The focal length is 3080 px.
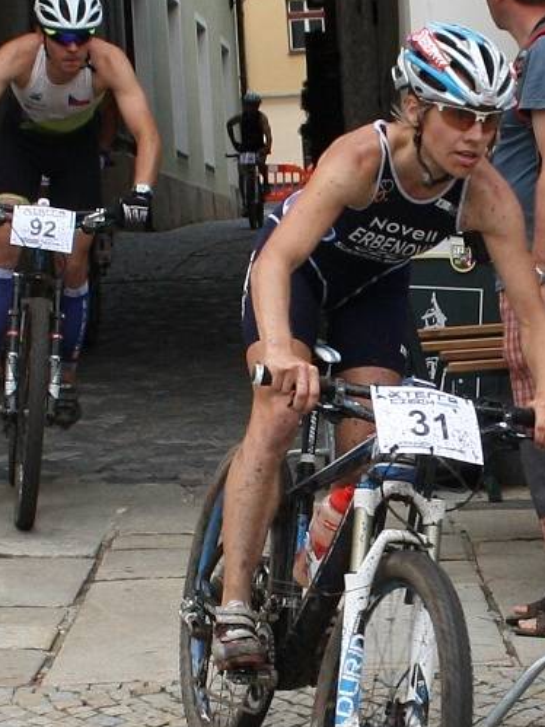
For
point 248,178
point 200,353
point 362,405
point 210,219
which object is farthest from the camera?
point 210,219

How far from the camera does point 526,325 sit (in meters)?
6.54

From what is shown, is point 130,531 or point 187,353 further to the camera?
point 187,353

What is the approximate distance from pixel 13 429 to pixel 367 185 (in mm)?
5467

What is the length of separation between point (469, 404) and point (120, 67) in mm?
6561

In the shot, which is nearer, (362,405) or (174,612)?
(362,405)

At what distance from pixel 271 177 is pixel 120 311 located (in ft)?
138

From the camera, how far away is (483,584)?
32.3ft

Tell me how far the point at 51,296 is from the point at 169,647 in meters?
3.21

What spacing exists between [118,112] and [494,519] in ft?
10.0

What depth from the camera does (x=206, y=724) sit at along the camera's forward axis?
7271 mm

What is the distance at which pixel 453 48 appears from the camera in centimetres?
621

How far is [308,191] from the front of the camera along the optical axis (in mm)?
6374

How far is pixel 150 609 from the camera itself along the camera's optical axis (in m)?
9.49

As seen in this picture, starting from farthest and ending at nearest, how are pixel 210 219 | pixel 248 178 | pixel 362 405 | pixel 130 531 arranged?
pixel 210 219 > pixel 248 178 > pixel 130 531 > pixel 362 405

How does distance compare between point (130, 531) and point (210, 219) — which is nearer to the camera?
point (130, 531)

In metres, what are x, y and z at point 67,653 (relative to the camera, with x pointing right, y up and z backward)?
(-0.58, -0.83, -8.80)

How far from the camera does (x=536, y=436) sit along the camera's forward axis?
5901mm

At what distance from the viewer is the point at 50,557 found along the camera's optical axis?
10.6 metres

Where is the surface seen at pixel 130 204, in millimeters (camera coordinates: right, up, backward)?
(-531, 594, -11535)

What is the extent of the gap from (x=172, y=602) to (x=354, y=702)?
400cm

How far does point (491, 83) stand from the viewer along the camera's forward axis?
6201 mm

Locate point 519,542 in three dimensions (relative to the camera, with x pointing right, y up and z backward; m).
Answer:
(0.86, -0.63, -10.76)
